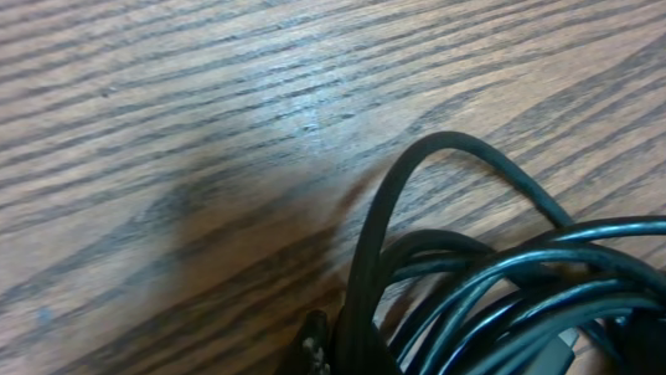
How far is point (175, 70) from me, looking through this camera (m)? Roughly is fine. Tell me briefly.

Estimated at 0.10 m.

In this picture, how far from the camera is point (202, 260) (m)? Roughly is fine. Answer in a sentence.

It's about 0.10 m away.

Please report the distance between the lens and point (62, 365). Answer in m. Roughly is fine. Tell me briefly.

0.09 m from the camera.

